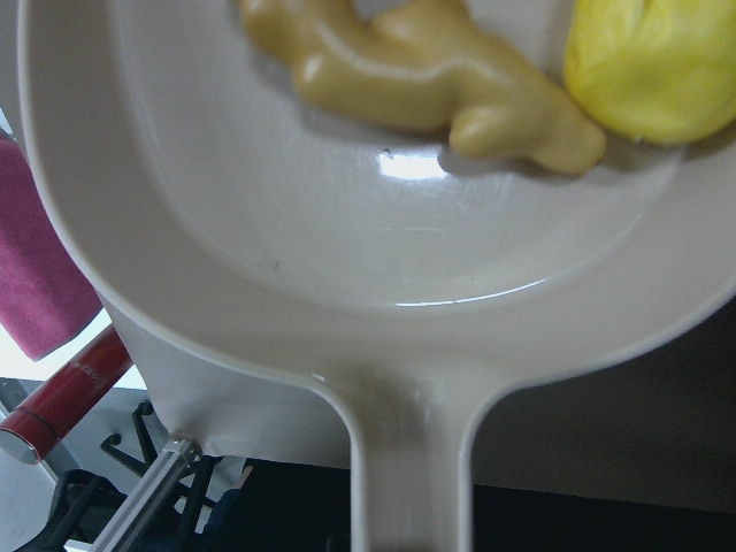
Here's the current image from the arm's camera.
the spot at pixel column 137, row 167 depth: 18.1 cm.
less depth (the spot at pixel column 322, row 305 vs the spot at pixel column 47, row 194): The spot at pixel column 47, row 194.
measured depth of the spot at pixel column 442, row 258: 18.5 cm.
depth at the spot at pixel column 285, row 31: 16.4 cm.
